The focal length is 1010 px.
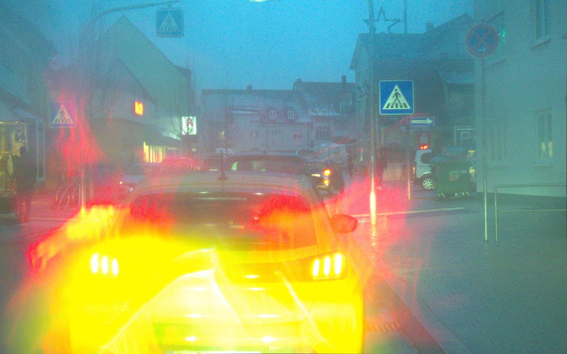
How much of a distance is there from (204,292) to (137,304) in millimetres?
364

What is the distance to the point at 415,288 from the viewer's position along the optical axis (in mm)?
11561

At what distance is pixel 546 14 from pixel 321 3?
18.3 ft

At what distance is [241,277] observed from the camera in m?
5.36

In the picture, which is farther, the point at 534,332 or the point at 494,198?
the point at 494,198

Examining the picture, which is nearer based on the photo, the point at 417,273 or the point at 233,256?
the point at 233,256

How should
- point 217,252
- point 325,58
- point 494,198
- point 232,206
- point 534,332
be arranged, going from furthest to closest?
point 494,198 > point 325,58 > point 534,332 > point 232,206 > point 217,252

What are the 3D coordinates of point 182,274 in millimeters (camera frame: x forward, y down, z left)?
(5389, 535, 530)

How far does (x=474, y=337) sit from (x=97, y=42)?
27.0 meters

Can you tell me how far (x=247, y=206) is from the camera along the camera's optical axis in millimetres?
5782

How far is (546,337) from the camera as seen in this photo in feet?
27.1

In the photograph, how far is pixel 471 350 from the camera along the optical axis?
7865 millimetres

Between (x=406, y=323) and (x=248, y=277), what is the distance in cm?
434

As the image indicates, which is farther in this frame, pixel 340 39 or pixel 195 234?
pixel 340 39

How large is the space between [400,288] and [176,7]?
18289mm

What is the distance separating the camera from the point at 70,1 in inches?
1120

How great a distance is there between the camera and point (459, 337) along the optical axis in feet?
28.3

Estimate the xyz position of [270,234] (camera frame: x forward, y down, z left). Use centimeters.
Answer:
(536, 32, 6)

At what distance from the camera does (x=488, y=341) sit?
27.2 ft

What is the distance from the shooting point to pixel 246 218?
572 centimetres

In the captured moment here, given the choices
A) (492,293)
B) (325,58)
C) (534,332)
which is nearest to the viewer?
(534,332)

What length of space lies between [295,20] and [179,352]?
17.5 metres

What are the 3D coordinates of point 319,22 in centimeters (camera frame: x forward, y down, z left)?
(2236, -331, -84)
